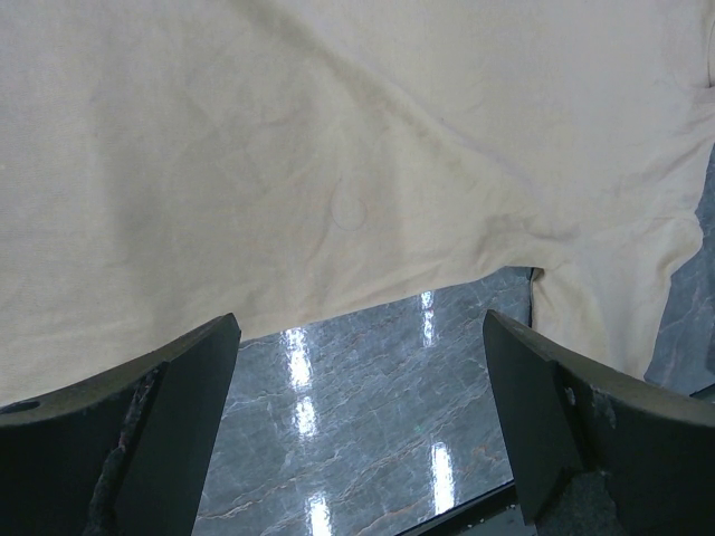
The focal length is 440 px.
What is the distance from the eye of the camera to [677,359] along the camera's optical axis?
1.453ft

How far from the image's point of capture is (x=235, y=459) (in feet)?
0.813

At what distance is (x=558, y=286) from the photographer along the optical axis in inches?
13.57

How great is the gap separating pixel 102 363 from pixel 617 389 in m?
0.219

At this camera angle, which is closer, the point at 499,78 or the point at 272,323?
the point at 272,323

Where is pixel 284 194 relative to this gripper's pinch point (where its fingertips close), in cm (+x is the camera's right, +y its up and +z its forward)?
(-4.2, 6.0, 9.2)

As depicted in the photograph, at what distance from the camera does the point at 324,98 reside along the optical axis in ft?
0.804

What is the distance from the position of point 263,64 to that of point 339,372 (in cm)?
18.1

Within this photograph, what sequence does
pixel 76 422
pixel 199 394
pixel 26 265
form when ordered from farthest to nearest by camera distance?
pixel 26 265 → pixel 199 394 → pixel 76 422

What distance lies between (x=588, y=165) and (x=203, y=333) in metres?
0.335

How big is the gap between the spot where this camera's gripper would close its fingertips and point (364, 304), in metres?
0.123

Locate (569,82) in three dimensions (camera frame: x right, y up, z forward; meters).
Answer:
(0.156, 0.142, 0.329)

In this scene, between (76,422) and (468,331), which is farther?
(468,331)

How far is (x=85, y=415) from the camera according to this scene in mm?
69

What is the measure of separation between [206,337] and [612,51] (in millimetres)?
384

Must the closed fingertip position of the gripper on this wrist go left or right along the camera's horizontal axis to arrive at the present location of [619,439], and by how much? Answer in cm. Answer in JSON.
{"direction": "right", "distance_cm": 4.3}

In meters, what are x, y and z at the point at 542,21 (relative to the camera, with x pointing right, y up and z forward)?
(0.128, 0.177, 0.310)

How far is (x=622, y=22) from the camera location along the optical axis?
34.7cm

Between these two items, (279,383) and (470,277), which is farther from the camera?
(470,277)

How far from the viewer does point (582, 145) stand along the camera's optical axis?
1.127ft

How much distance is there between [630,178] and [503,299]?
0.170 metres

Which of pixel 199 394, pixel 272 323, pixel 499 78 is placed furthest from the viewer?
pixel 499 78

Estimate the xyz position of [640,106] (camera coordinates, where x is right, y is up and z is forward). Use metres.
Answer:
(0.237, 0.139, 0.370)

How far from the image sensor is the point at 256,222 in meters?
0.237

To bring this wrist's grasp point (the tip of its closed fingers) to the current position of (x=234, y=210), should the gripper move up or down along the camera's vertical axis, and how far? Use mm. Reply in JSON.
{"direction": "up", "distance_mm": 50}

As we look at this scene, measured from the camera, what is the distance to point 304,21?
235 mm

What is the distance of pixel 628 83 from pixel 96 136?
39.0 cm
